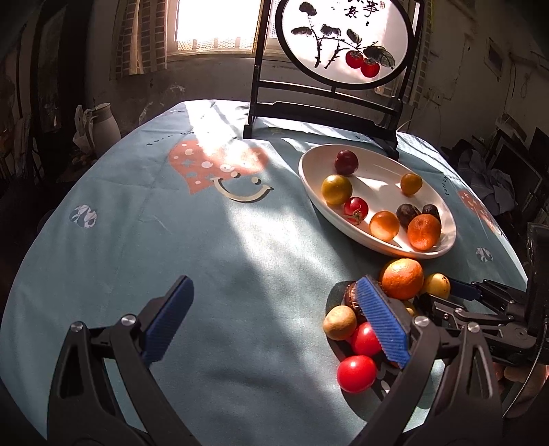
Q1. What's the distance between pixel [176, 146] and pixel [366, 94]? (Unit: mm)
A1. 1011mm

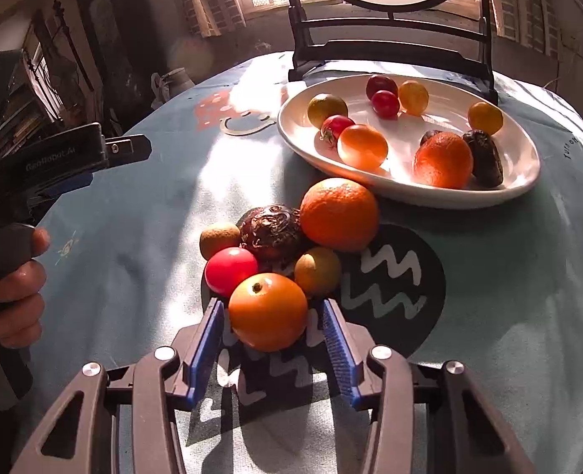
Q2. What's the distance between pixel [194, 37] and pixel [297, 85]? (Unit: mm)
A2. 914mm

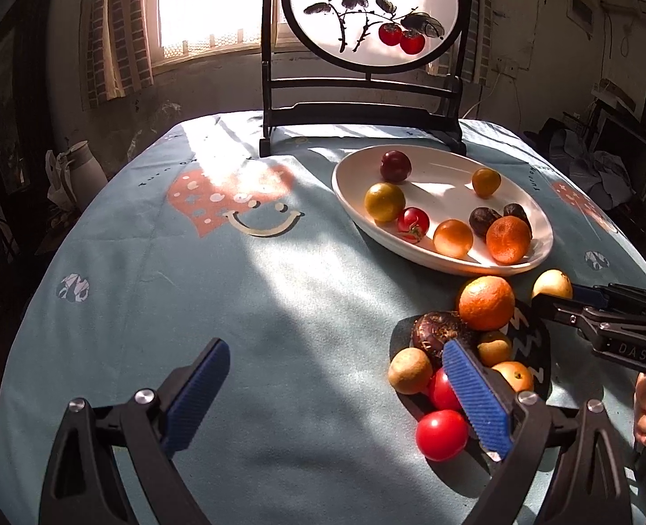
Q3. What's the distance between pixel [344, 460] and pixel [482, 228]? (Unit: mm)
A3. 237mm

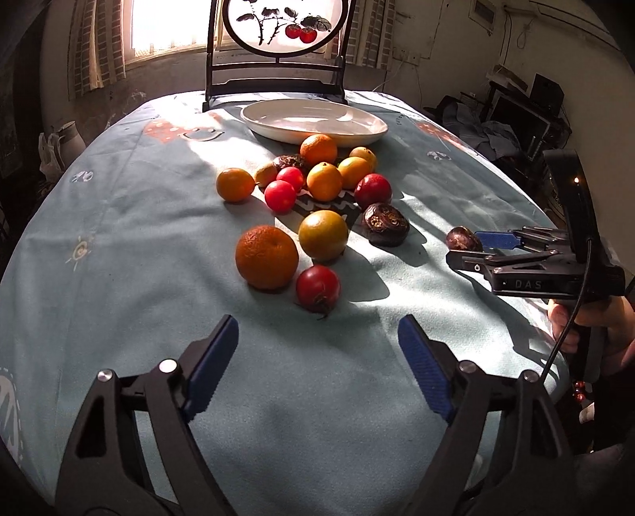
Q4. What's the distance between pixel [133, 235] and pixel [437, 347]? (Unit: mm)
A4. 250mm

